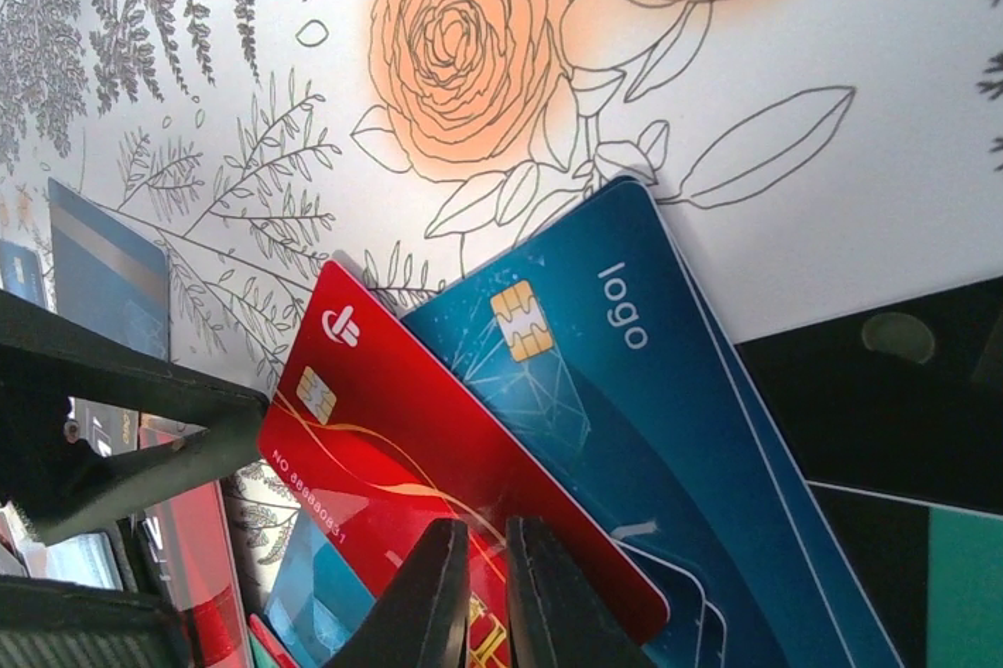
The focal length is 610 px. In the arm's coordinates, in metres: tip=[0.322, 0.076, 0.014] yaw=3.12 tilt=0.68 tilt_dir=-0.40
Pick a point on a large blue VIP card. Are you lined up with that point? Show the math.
Large blue VIP card: at (571, 332)
Going straight down, the gripper lands at: (512, 538)
Gap right in the image ≈ 0.009 m
Gap up in the image ≈ 0.035 m
Image right, in the arm's axes = (cos(yaw), sin(yaw)) = (cos(3.12), sin(3.12)) = (-1.000, 0.022)
Image up, in the arm's axes = (-sin(yaw), cos(yaw)) = (-0.022, -1.000)
Move = gap right · image right + gap up · image up = 0.009 · (-1.000, 0.022) + 0.035 · (-0.022, -1.000) = (-0.010, -0.035) m
Goal = tip + move = (0.322, 0.076) + (-0.010, -0.035) = (0.312, 0.041) m
Length of the move = √((-0.010)² + (-0.035)²) = 0.036 m
Lined up (within 0.02 m)? 0.036 ≥ 0.02, so no
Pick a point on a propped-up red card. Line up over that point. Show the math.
Propped-up red card: at (392, 452)
Going straight down, the gripper lands at: (512, 538)
Gap right in the image ≈ -0.027 m
Gap up in the image ≈ 0.008 m
Image right, in the arm's axes = (cos(yaw), sin(yaw)) = (cos(3.12), sin(3.12)) = (-1.000, 0.022)
Image up, in the arm's axes = (-sin(yaw), cos(yaw)) = (-0.022, -1.000)
Move = gap right · image right + gap up · image up = -0.027 · (-1.000, 0.022) + 0.008 · (-0.022, -1.000) = (0.027, -0.009) m
Goal = tip + move = (0.322, 0.076) + (0.027, -0.009) = (0.349, 0.067) m
Length of the move = √(0.027² + (-0.009)²) = 0.028 m
Lined up before the move (within 0.02 m)? 0.028 ≥ 0.02, so no
